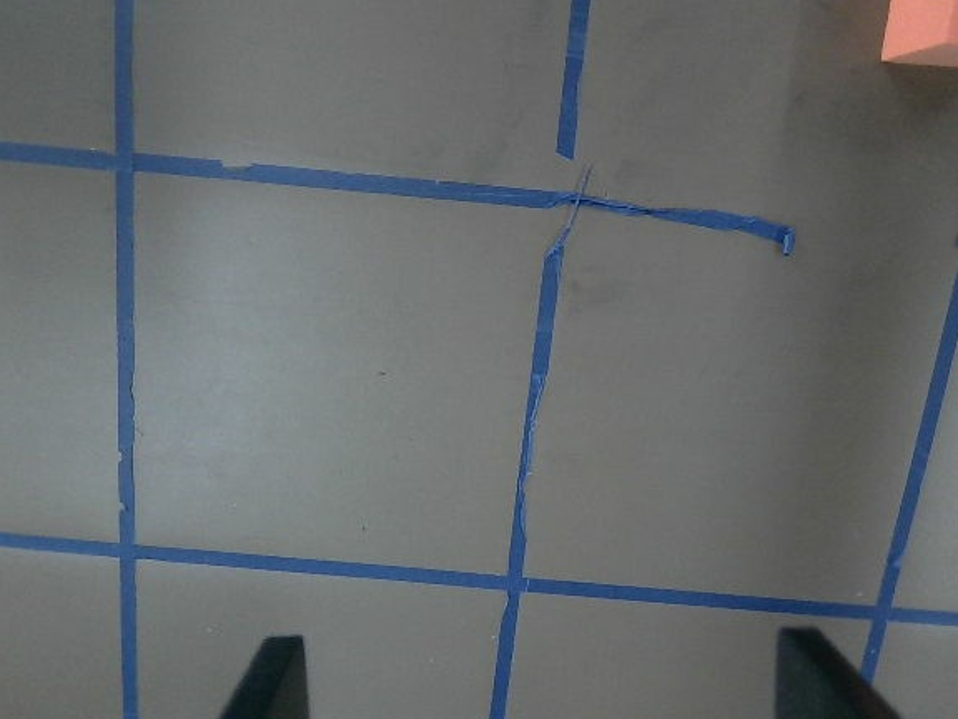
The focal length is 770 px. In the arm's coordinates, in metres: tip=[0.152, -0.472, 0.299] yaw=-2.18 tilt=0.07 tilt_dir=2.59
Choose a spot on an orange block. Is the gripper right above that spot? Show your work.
Orange block: at (947, 12)
Where the gripper would land: (500, 381)
Error right in the image ≈ 0.216 m
Error up in the image ≈ 0.185 m
Image right, in the arm's axes = (cos(yaw), sin(yaw)) = (cos(-2.18), sin(-2.18)) = (-0.572, -0.820)
Image up, in the arm's axes = (-sin(yaw), cos(yaw)) = (0.820, -0.572)
Move = error right × image right + error up × image up = 0.216 × (-0.572, -0.820) + 0.185 × (0.820, -0.572) = (0.028, -0.283) m
Target = tip + move = (0.152, -0.472) + (0.028, -0.283) = (0.180, -0.755) m
Length of the move = √(0.028² + (-0.283)²) = 0.284 m
Lined up (within 0.02 m)? 0.284 ≥ 0.02, so no
